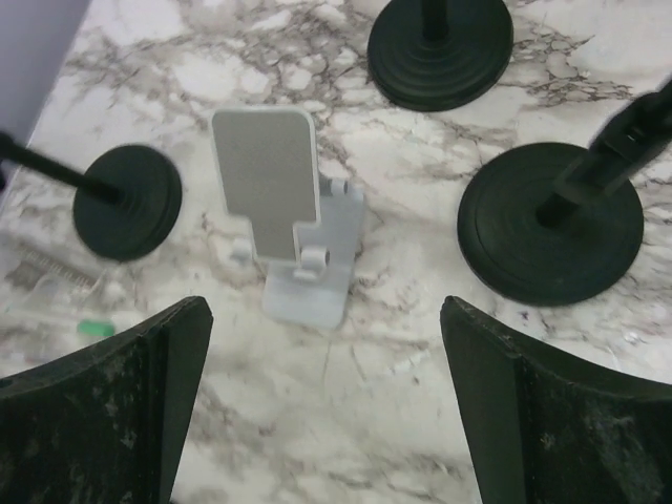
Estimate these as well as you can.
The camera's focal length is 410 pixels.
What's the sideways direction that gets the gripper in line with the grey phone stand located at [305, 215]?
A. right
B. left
B
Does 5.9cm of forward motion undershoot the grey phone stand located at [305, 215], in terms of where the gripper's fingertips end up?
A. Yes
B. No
A
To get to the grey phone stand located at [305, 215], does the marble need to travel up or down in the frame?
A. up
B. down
A
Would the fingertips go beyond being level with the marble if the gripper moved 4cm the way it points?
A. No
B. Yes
B
